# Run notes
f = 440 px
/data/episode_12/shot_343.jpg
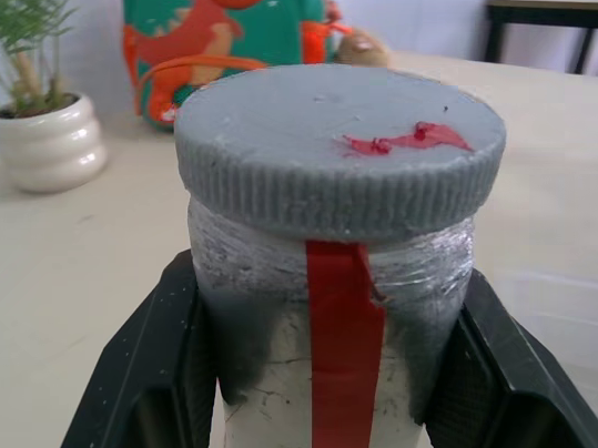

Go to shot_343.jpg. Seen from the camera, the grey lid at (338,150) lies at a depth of 5.7 cm.
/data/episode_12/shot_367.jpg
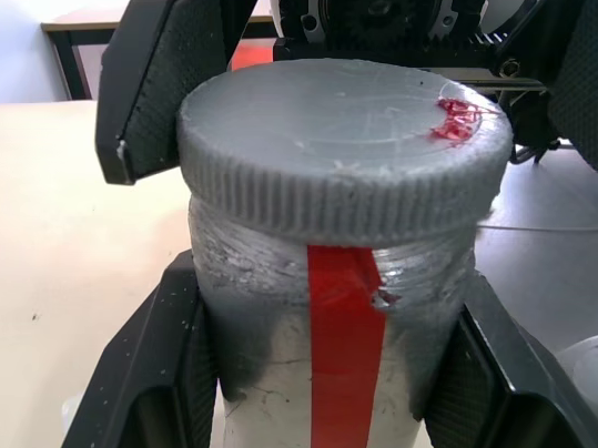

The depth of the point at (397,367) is 6.5 cm.
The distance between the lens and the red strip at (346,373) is 6.3 cm.
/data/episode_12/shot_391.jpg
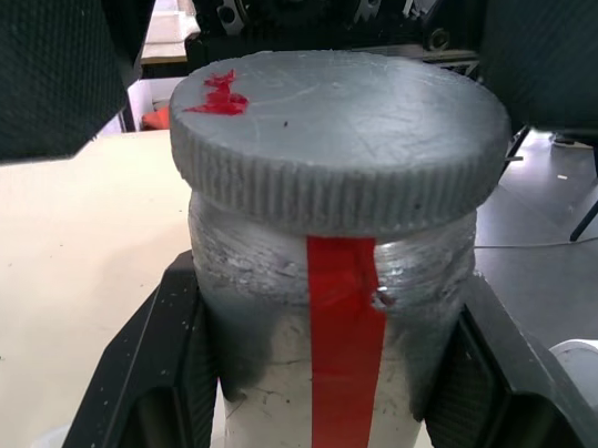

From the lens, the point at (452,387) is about 7.0 cm away.
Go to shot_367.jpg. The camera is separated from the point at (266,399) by 7.0 cm.
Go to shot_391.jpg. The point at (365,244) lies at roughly 5.5 cm from the camera.
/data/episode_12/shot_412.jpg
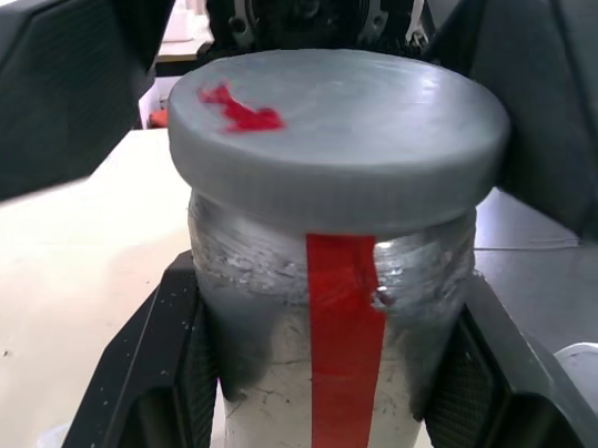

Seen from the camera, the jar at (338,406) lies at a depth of 6.5 cm.
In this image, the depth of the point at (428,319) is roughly 6.1 cm.
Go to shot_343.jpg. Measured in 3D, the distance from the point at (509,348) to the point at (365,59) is 48.8 cm.
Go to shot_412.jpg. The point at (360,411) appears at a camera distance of 6.6 cm.
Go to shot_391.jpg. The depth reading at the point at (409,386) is 6.8 cm.
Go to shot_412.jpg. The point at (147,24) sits 8.7 cm from the camera.
